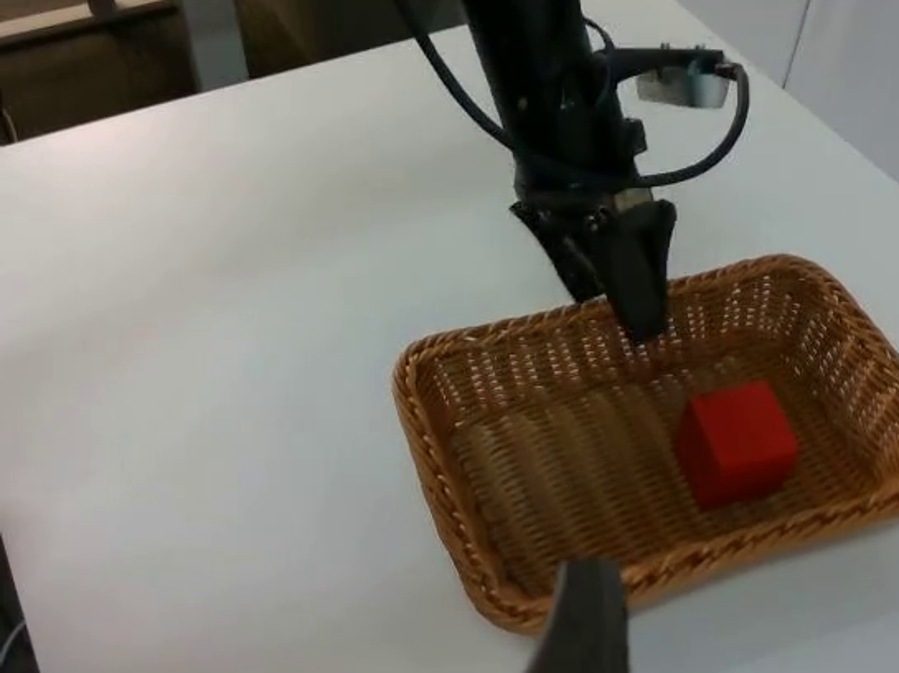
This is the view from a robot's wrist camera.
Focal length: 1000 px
Operator: The red cube — how wide is it in reality? Report lengths in millimetres. Tell me briefly.
Robot: That'd be about 70 millimetres.
Operator: What is the depth value of the red cube? Report lengths in millimetres. Tell me briefly.
Robot: Roughly 562 millimetres.
